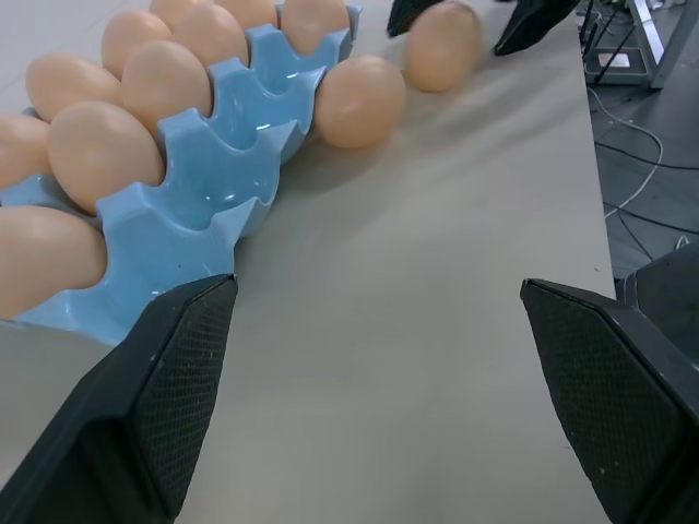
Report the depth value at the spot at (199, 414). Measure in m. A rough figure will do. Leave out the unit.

0.08

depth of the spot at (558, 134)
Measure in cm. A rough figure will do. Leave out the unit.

21

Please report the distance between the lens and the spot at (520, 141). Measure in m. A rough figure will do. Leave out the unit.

0.21

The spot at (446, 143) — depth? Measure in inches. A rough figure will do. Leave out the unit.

9

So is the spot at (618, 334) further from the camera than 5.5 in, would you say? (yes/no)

No.

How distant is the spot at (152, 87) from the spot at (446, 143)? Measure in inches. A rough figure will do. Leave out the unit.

5

